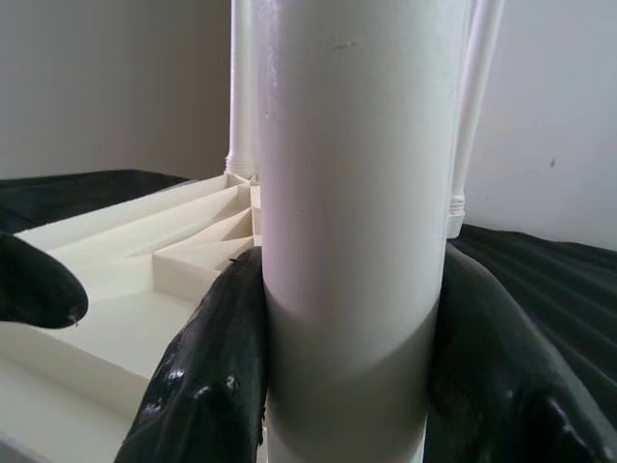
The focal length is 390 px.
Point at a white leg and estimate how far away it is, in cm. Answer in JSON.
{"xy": [359, 74], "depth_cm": 5.6}
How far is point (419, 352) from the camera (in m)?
0.068
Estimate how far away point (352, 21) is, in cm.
5.4
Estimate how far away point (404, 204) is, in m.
0.061
